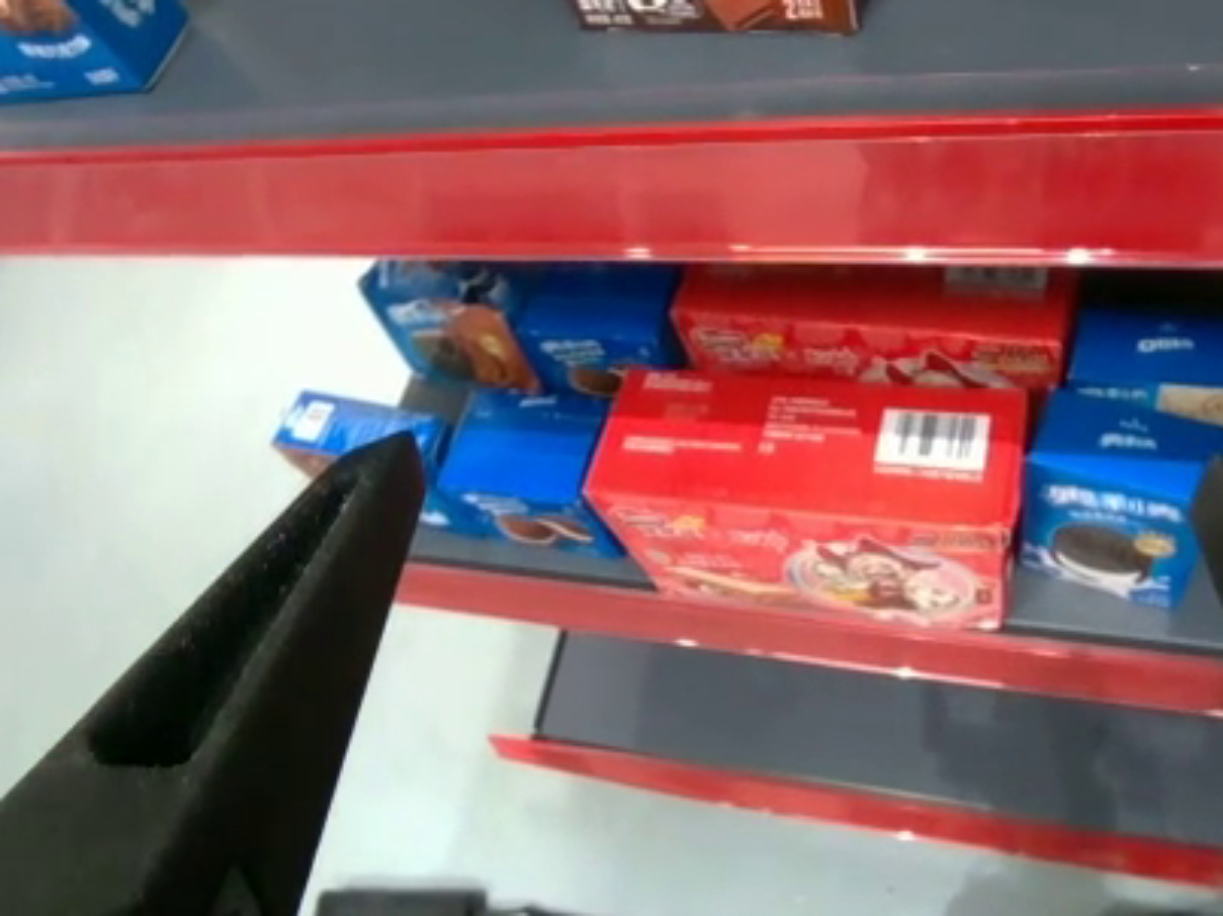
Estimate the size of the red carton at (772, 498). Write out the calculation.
Actual size ≈ 23.7 cm
Opposite edges: (587, 489), (1014, 510)
Size in pixels = √((1014 - 587)² + (510 - 489)²) = 428 px
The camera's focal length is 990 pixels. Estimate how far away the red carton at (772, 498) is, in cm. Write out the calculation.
Distance from the camera = focal length · actual size / size in pixels = 990 · 23.7 / 428 = 54.8 cm
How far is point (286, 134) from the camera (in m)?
0.326
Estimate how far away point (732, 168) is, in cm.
28.5
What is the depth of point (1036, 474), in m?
0.541
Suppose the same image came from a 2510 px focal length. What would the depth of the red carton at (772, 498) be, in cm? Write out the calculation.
Distance from the camera = focal length · actual size / size in pixels = 2510 · 23.7 / 428 = 139.0 cm
